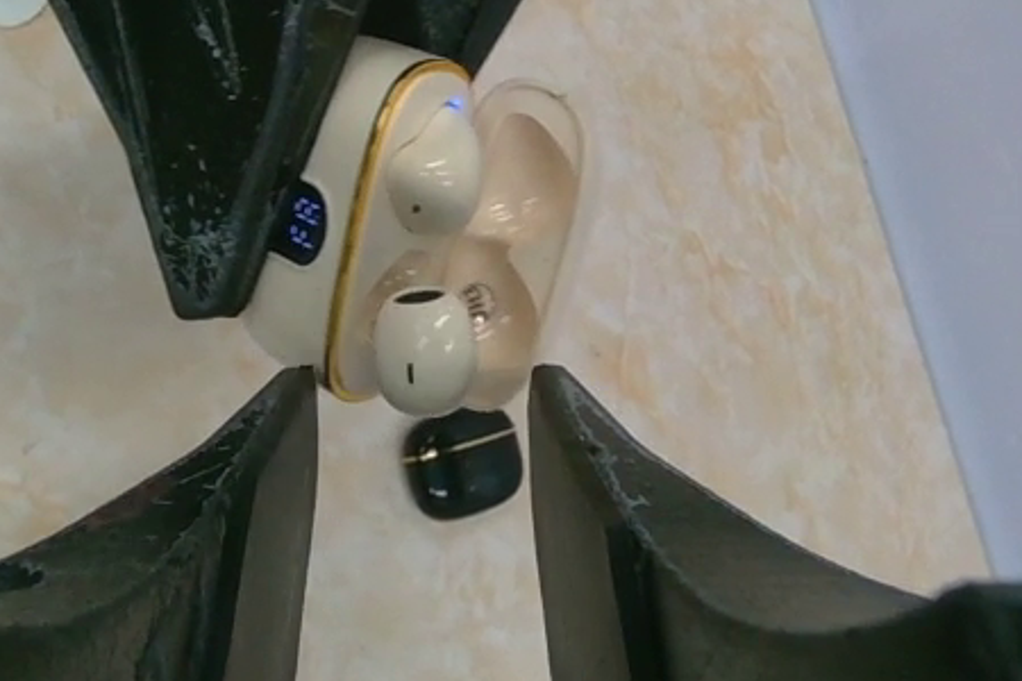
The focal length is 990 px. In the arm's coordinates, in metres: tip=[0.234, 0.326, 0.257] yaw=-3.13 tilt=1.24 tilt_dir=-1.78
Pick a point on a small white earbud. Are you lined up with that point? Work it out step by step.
Small white earbud: at (425, 334)
Where the gripper would land if lowered vertically: (424, 387)
Gap right in the picture ~ -0.009 m
Gap up in the picture ~ 0.005 m
Picture right, in the arm's axes = (cos(yaw), sin(yaw)) = (cos(-3.13), sin(-3.13)) = (-1.000, -0.012)
Picture up, in the arm's axes = (-sin(yaw), cos(yaw)) = (0.012, -1.000)
Move = gap right * picture right + gap up * picture up = -0.009 * (-1.000, -0.012) + 0.005 * (0.012, -1.000) = (0.009, -0.005) m
New position = tip + move = (0.234, 0.326) + (0.009, -0.005) = (0.243, 0.321) m
Distance to move = sqrt(0.009**2 + (-0.005)**2) = 0.010 m
Lined up (within 0.02 m)? 0.010 < 0.02, so yes
